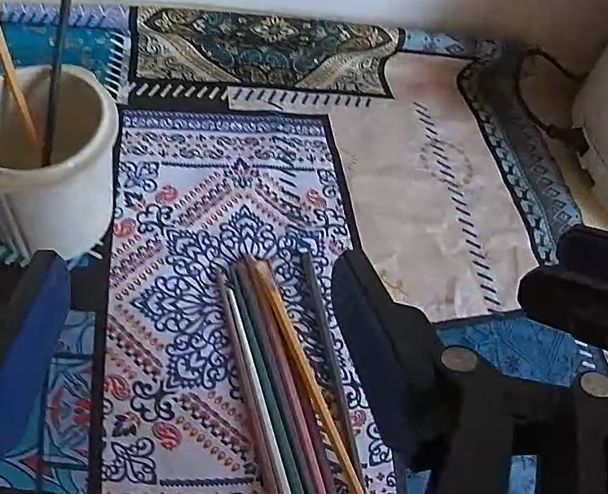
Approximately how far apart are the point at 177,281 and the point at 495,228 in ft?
0.877

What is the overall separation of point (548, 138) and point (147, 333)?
1.500 feet

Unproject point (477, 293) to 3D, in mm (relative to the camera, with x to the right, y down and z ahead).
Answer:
(134, 41, 373)

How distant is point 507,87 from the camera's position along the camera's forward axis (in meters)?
0.518

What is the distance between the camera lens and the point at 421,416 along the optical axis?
8.0 cm

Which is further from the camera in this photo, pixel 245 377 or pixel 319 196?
pixel 319 196

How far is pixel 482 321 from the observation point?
14.20 inches

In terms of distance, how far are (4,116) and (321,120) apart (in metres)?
0.263

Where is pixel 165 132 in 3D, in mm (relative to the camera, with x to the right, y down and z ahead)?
(-107, -88, 372)

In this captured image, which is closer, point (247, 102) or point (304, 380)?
point (304, 380)

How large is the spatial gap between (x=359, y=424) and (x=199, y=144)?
0.235 meters

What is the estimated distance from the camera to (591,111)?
0.465 meters

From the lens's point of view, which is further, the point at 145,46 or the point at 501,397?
the point at 145,46

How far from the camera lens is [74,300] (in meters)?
0.286

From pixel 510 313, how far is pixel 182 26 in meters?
0.356

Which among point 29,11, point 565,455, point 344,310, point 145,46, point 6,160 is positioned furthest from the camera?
point 145,46

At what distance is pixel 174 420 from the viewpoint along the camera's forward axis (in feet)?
0.885

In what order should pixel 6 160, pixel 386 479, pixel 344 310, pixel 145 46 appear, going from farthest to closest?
pixel 145 46, pixel 386 479, pixel 6 160, pixel 344 310

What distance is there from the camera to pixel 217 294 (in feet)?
1.041

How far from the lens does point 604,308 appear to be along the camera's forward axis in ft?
0.446

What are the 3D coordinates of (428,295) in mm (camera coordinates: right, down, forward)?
(91, 38, 360)

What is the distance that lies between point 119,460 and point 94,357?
0.213 feet

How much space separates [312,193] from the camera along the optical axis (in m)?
0.381
